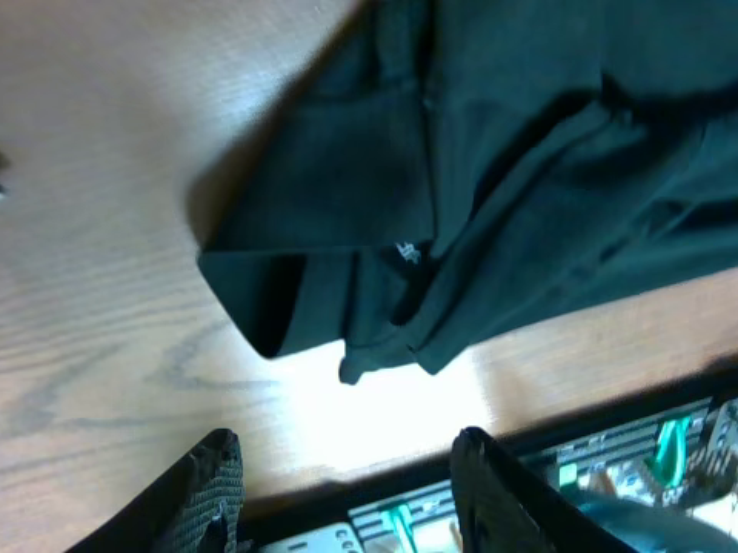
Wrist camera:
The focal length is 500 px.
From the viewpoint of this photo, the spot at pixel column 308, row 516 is 38.9 centimetres away.
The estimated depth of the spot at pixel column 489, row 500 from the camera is 7.5 centimetres.
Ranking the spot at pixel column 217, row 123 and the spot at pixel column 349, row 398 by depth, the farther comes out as the spot at pixel column 349, row 398.
